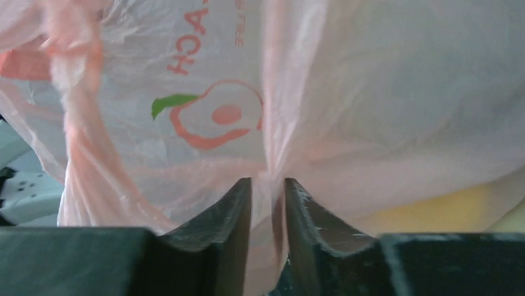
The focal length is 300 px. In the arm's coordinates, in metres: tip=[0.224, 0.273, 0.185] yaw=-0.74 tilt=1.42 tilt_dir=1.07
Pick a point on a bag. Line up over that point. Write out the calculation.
Bag: at (354, 76)
Where the gripper would land: (369, 206)
Error right in the image ≈ 0.019 m (measured in the arm's xy plane; from this camera angle, the point appears left of the landing spot)
Error up in the image ≈ 0.077 m
Image right, in the arm's axes = (cos(yaw), sin(yaw)) = (cos(-0.74), sin(-0.74)) = (0.738, -0.674)
Image up, in the arm's axes = (-sin(yaw), cos(yaw)) = (0.674, 0.738)
Move = error right × image right + error up × image up = 0.019 × (0.738, -0.674) + 0.077 × (0.674, 0.738) = (0.066, 0.044) m
Target = tip + move = (0.224, 0.273) + (0.066, 0.044) = (0.290, 0.317) m
Distance to move = √(0.066² + 0.044²) = 0.079 m
Lined up to begin with (within 0.02 m)? 0.079 ≥ 0.02, so no
